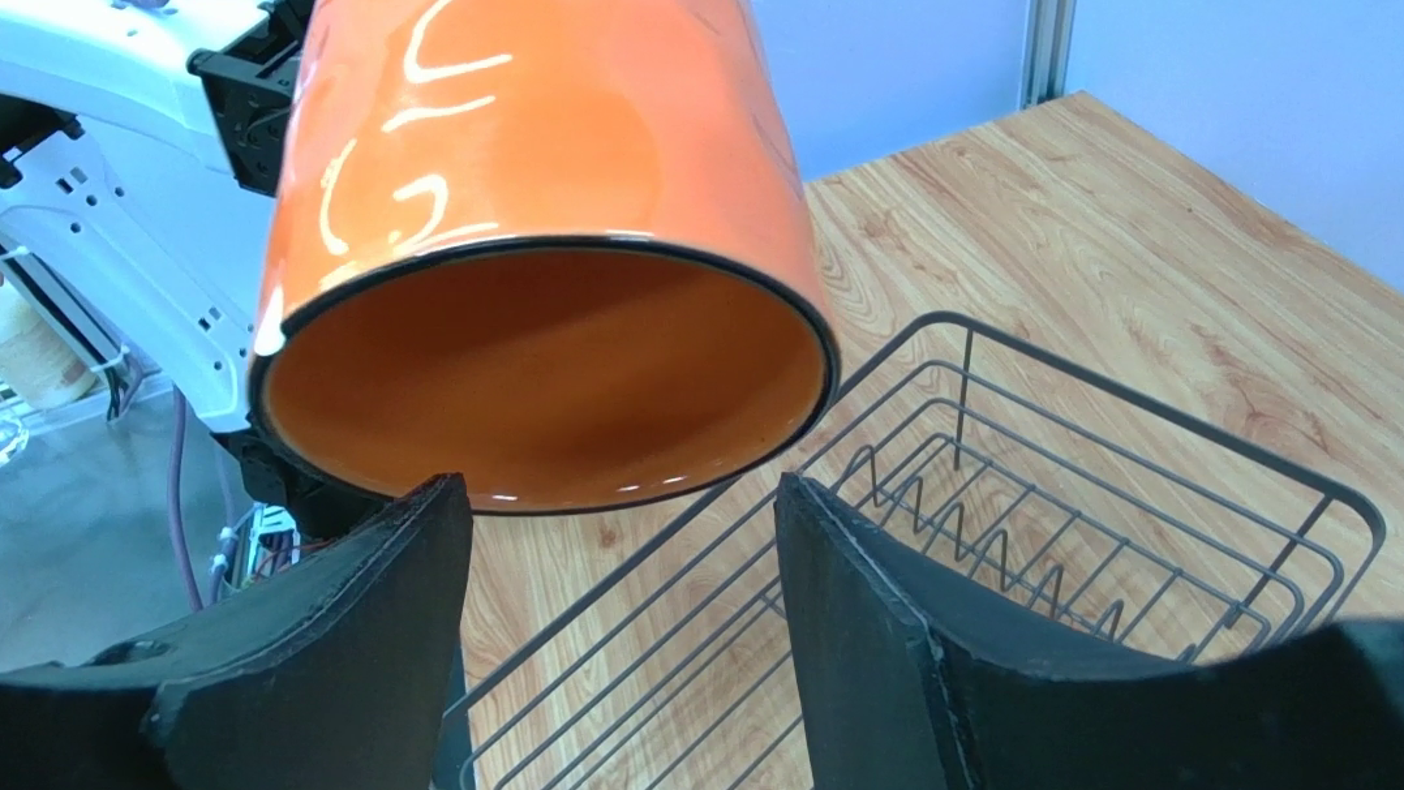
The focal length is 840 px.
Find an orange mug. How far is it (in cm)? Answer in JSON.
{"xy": [544, 331], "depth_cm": 16.6}
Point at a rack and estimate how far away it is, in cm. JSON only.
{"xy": [1151, 529], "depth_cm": 51.2}
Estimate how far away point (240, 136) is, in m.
0.334
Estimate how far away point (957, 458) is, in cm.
58.2
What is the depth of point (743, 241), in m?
0.104
